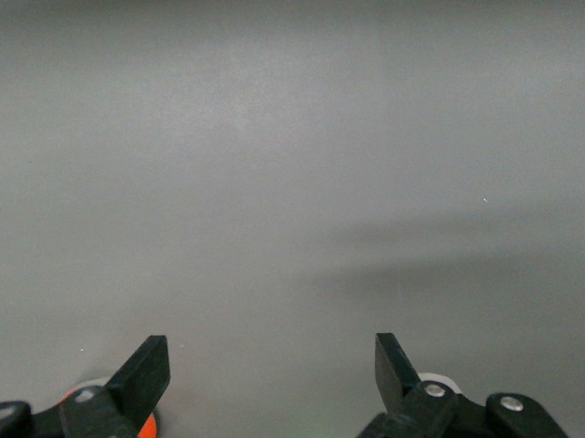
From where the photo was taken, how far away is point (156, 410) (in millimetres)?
642

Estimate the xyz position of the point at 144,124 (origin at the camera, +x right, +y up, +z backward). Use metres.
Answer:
(-0.231, 0.151, -0.540)

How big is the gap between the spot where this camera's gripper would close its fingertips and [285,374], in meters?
0.49

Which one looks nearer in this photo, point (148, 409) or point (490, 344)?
point (148, 409)

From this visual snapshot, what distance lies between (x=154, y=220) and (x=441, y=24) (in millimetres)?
517

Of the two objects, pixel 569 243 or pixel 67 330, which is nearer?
pixel 569 243

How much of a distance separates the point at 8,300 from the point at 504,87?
873mm

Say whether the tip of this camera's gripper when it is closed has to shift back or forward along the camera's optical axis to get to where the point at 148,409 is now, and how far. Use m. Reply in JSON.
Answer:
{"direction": "back", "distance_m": 0.035}

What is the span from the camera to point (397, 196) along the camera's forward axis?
53.8cm

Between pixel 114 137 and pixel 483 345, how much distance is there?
680 millimetres

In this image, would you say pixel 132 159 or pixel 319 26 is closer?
pixel 319 26

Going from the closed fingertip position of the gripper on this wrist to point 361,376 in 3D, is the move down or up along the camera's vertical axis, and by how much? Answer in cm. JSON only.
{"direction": "down", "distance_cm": 20.0}

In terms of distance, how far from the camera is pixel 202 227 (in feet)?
1.86

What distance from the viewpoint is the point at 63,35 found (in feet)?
1.71

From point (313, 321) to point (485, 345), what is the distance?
0.934ft

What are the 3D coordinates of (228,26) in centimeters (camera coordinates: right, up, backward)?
(-9.7, 28.3, -50.5)

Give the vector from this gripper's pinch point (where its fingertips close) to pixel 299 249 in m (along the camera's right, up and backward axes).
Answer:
(0.017, 0.020, -0.401)

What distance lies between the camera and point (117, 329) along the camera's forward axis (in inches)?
24.19

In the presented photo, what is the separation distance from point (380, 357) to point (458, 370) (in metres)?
0.54

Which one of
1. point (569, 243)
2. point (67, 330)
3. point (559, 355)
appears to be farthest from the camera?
point (67, 330)

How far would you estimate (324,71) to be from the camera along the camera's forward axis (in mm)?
509

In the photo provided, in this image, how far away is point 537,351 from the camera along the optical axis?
1.881 ft

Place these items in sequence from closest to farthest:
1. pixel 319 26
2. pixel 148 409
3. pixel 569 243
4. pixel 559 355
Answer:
pixel 148 409 < pixel 319 26 < pixel 569 243 < pixel 559 355

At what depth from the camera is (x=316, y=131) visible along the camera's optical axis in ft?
1.73

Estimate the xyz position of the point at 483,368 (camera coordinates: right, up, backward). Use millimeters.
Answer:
(313, -243, -585)

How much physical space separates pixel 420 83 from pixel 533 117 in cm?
16.9

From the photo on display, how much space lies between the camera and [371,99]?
512 millimetres
